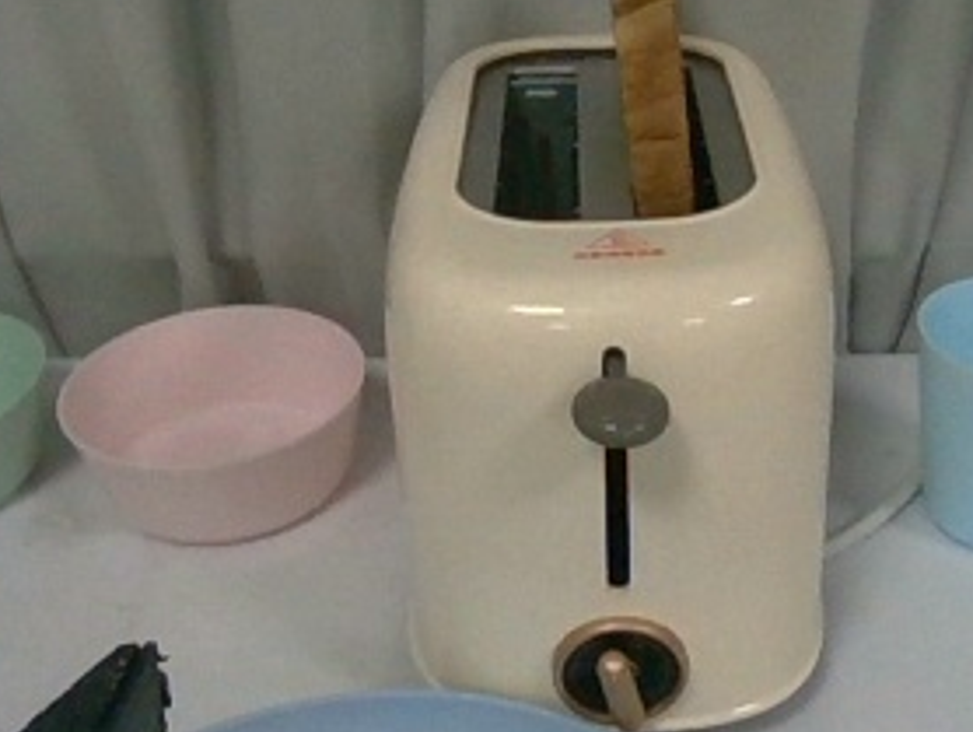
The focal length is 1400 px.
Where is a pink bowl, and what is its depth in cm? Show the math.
Location: (208, 418)
Edge pixels: (61, 423), (355, 423)
Size in the image = 355 - 61 = 294 px
Real size ≈ 11.1 cm
Distance from the camera = focal length × real size / size in the image = 1400 × 11.1 / 294 = 52.9 cm
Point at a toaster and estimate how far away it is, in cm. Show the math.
Location: (614, 376)
Edge pixels: (390, 385), (831, 385)
Size in the image = 831 - 390 = 441 px
Real size ≈ 12.1 cm
Distance from the camera = focal length × real size / size in the image = 1400 × 12.1 / 441 = 38.4 cm
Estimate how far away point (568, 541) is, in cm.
38.3
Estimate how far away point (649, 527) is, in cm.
37.9
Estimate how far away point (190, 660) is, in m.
0.47
